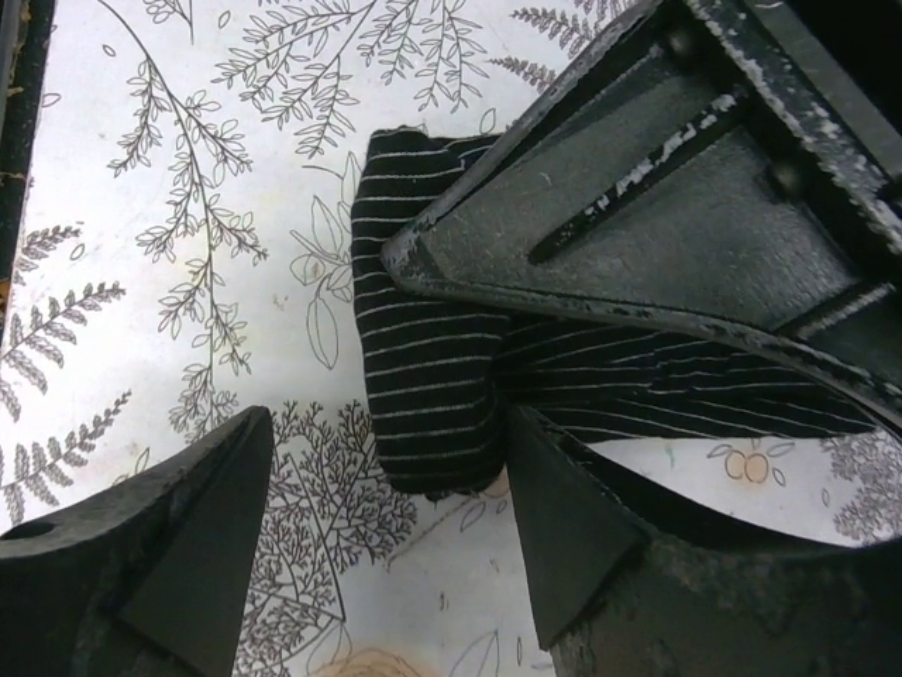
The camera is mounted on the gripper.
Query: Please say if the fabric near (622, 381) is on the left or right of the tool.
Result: right
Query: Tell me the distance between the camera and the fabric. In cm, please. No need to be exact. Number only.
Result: 18
